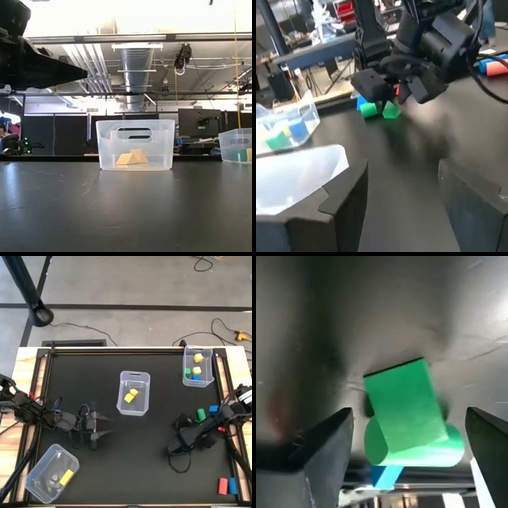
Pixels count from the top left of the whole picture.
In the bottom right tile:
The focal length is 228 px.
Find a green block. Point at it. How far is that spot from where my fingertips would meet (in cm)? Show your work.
Where the fingertips would meet: at (415, 419), depth ≈ 10.9 cm
Green block: at (408, 420), depth ≈ 10.7 cm
Forward = object depth - fingertip depth = 10.7 - 10.9 = -0.2 cm
Right of the fingertips ≈ -0.3 cm
Down from the fingertips ≈ 0.0 cm
Total distance = √(forward² + right² + down²) = √((-0.2)² + (-0.3)² + 0.0²) = 0.4 cm
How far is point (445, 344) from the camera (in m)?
0.11
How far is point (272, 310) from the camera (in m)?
0.08
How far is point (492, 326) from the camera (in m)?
0.10
